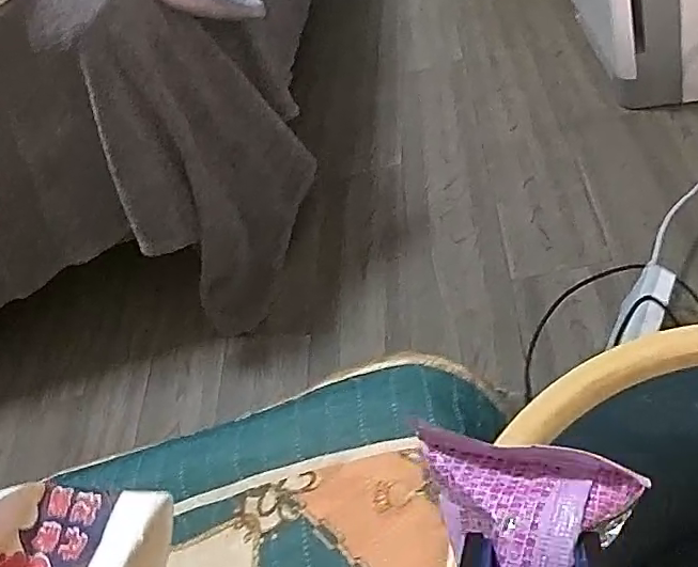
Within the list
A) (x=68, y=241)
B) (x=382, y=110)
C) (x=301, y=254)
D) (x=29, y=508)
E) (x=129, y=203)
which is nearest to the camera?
(x=29, y=508)

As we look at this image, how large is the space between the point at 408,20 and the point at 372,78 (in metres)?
0.269

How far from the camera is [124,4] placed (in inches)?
24.68

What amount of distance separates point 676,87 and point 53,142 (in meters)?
0.824

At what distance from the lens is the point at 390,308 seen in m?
0.754

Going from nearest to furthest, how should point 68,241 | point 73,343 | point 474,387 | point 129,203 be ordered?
point 474,387 < point 129,203 < point 68,241 < point 73,343

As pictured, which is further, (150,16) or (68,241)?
(68,241)

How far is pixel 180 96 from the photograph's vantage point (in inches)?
27.73

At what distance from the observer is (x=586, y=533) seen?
0.100 metres

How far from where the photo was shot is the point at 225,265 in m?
0.793

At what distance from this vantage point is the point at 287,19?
1151 millimetres

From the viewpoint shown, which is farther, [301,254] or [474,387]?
[301,254]

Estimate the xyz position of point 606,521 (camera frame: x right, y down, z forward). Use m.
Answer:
(0.044, 0.041, 0.102)

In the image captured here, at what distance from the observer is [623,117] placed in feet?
2.882

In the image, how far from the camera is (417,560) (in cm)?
28.6

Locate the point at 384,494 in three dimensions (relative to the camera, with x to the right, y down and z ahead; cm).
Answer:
(1.5, 10.4, 31.6)

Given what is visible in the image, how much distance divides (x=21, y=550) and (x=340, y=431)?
20.1 cm

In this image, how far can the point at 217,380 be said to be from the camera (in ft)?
2.553

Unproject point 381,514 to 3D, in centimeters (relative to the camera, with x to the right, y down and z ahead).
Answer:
(1.3, 11.2, 31.0)

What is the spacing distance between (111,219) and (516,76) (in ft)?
2.247

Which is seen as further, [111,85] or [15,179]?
[15,179]

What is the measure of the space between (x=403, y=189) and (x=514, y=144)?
0.170m

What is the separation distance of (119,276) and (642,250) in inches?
30.88
